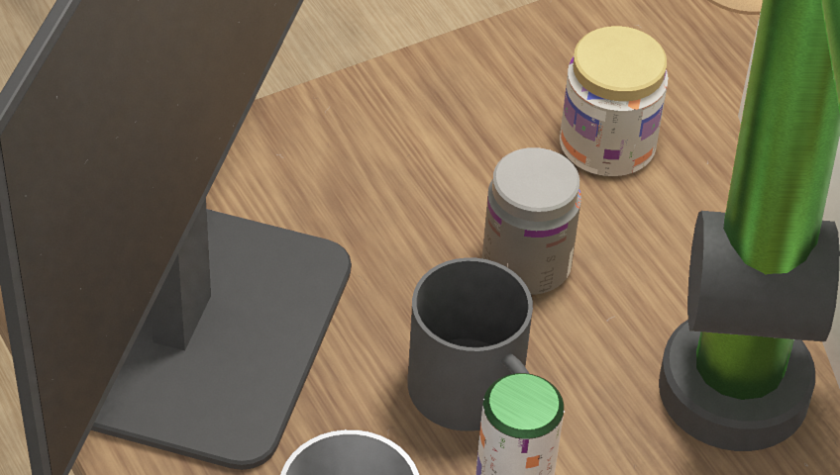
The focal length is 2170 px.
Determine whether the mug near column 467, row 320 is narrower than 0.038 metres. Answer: no
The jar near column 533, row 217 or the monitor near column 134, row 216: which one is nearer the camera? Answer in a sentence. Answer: Measured from the camera, the closer of the jar near column 533, row 217 and the monitor near column 134, row 216 is the monitor.
